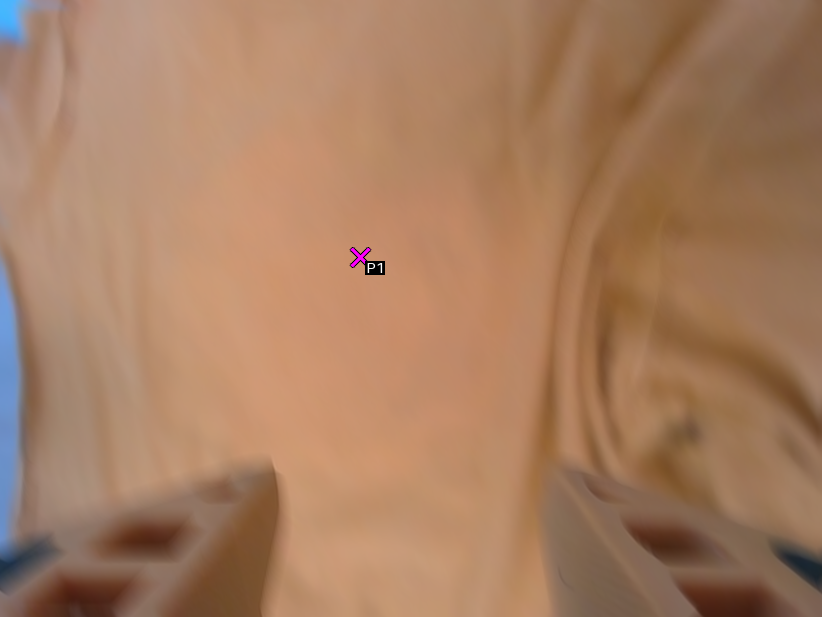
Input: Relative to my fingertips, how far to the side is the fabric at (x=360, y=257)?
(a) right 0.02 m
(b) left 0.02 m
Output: (b)
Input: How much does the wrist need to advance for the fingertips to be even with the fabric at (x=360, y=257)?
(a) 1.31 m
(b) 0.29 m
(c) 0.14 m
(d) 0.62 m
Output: (c)
